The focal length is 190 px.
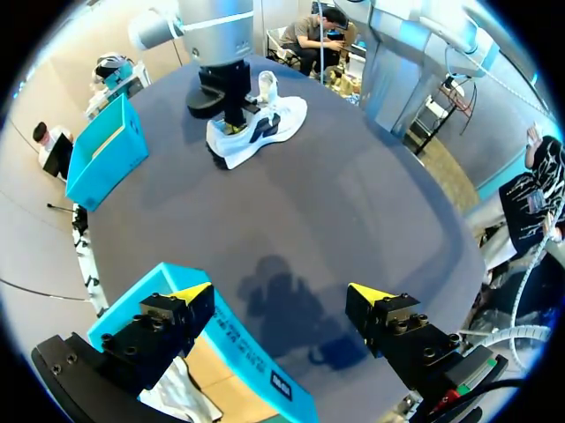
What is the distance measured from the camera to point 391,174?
424mm

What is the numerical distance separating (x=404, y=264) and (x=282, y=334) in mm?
302

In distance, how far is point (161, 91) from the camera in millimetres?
601

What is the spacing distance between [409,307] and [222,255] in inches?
13.66

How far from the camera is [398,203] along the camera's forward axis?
39.6cm

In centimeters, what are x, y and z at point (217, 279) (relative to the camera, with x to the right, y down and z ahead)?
(-12.6, 12.7, 34.1)

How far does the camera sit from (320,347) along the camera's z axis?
0.293 meters

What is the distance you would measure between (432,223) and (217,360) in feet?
1.980

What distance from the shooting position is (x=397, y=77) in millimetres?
490

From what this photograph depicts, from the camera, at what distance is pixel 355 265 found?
0.350 meters

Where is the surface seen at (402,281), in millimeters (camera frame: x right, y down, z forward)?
(269, 146, 333)

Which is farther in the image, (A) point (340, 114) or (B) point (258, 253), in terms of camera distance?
(A) point (340, 114)

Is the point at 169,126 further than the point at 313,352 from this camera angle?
Yes

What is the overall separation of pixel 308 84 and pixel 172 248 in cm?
68.3

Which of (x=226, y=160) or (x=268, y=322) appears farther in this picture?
(x=226, y=160)

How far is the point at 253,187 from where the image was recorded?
40.9 cm

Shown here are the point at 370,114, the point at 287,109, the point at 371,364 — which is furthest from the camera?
the point at 370,114

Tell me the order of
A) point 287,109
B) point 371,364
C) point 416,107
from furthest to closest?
point 416,107, point 287,109, point 371,364

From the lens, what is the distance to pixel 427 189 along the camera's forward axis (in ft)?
1.348

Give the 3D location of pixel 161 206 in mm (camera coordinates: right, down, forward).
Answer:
(-295, -23, 396)

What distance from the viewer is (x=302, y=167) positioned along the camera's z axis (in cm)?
42.6

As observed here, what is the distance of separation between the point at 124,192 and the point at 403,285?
784mm

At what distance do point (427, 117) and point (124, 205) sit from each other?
8.049ft
